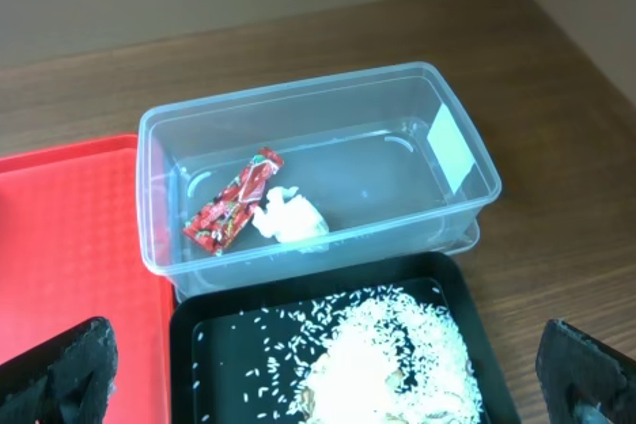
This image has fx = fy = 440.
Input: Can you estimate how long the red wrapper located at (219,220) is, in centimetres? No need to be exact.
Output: 13 cm end to end.
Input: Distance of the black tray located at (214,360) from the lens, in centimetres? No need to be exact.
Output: Roughly 40 cm.
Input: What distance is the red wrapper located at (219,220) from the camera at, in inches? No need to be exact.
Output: About 18 in from the camera.
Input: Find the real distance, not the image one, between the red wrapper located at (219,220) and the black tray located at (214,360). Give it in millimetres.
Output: My estimate is 136 mm.
